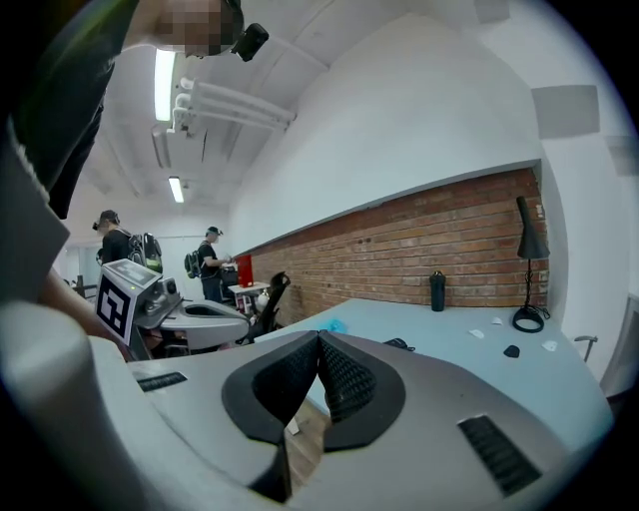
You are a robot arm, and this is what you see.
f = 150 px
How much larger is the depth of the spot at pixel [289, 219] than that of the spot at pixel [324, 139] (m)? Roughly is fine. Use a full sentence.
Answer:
Measured from the camera, the spot at pixel [289, 219] sits behind the spot at pixel [324, 139] by 0.50m.
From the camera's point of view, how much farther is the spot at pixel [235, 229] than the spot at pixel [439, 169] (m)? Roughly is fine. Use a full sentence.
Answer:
The spot at pixel [235, 229] is farther from the camera than the spot at pixel [439, 169] by 3.22m.
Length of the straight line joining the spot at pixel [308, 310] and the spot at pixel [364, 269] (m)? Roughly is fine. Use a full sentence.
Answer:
distance from the spot at pixel [308, 310] to the spot at pixel [364, 269] is roughly 0.92m
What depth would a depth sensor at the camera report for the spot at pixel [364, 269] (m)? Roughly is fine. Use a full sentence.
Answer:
The camera is separated from the spot at pixel [364, 269] by 1.09m.
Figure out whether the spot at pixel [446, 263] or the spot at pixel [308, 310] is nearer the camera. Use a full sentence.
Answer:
Of the spot at pixel [446, 263] and the spot at pixel [308, 310], the one nearer the lens is the spot at pixel [446, 263].
